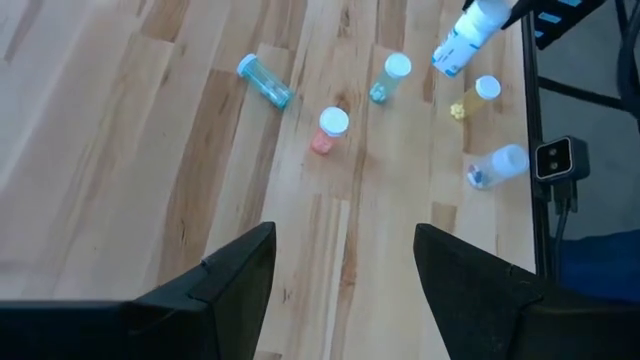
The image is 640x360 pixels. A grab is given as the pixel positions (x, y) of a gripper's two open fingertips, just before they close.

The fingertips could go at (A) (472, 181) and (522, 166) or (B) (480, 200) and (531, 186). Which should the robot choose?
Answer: A

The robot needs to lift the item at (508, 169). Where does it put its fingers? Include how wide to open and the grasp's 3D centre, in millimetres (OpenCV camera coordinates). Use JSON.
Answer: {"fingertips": [[483, 146], [507, 190]], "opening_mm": 54, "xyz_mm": [192, -16, 357]}

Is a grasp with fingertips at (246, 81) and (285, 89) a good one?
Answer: No

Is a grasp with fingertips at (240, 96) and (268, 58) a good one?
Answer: Yes

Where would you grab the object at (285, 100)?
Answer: [[253, 98], [278, 73]]

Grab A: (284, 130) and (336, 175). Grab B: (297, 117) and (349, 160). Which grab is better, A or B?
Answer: B

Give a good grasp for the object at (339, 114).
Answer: [[306, 122], [347, 145]]

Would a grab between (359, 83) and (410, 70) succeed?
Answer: Yes

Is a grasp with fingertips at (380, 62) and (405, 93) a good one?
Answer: Yes

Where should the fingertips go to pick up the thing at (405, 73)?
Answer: [[370, 68], [404, 93]]

